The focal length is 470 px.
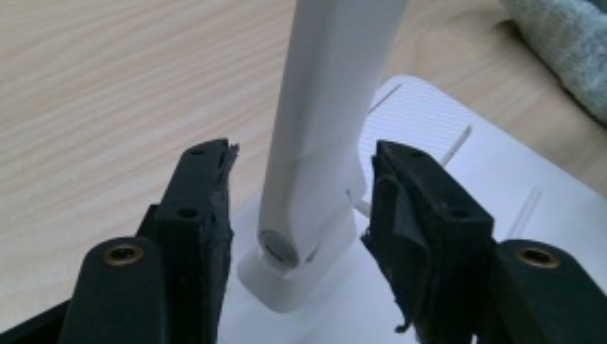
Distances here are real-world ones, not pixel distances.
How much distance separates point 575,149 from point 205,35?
211 millimetres

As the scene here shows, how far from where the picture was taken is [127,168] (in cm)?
18.8

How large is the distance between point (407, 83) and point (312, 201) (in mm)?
145

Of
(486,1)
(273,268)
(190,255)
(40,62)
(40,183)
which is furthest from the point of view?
(486,1)

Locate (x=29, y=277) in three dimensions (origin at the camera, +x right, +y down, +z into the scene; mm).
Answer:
(-91, 35, 150)

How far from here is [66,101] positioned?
8.02 inches

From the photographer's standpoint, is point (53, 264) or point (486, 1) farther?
point (486, 1)

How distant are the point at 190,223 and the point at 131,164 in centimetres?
13.0

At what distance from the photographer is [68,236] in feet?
0.536

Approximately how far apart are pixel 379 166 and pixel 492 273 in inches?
1.54

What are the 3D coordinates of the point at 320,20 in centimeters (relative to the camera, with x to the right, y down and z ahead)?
(0.3, -2.4, 7.6)

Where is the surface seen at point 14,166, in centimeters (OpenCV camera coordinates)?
(-11.4, -0.2, 17.6)

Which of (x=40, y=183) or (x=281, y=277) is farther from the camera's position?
(x=40, y=183)

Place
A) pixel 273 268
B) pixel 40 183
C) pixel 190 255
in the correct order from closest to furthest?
pixel 190 255 → pixel 273 268 → pixel 40 183

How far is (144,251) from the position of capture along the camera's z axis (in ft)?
0.228

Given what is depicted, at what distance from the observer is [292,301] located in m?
0.149

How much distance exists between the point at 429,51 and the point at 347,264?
18.4 centimetres

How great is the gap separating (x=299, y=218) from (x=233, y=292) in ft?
0.173

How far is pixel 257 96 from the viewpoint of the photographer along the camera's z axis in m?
0.236

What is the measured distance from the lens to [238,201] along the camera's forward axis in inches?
7.51

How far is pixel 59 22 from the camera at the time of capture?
0.783ft

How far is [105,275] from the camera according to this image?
6.4 centimetres

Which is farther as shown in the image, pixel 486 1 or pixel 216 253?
pixel 486 1
